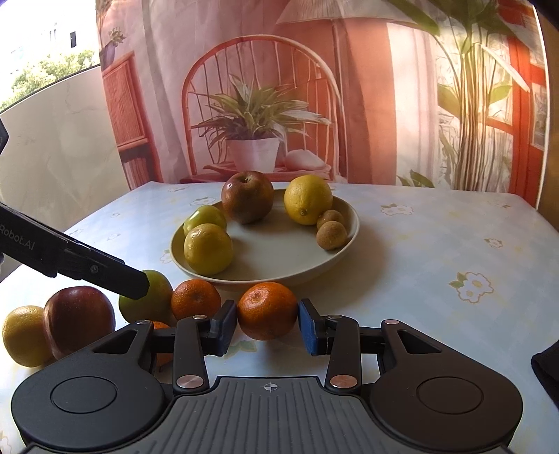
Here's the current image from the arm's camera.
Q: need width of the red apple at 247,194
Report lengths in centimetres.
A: 6.1 centimetres
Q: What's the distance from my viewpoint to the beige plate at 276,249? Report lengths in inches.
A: 10.3 inches
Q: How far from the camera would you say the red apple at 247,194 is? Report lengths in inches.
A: 11.4 inches
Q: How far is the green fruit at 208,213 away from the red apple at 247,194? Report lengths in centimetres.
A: 5.1 centimetres
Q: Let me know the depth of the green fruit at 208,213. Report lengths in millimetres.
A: 267 millimetres
